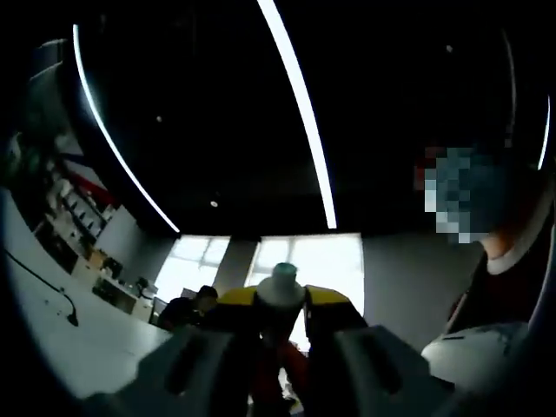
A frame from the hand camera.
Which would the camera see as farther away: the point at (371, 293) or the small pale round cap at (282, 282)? The point at (371, 293)
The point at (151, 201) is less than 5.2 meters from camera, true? Yep
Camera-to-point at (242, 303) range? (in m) 0.09 meters
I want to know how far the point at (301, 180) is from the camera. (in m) 2.75 meters
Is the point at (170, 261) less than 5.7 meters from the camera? Yep
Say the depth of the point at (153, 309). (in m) 1.28 meters
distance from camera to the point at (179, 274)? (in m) 3.33 meters
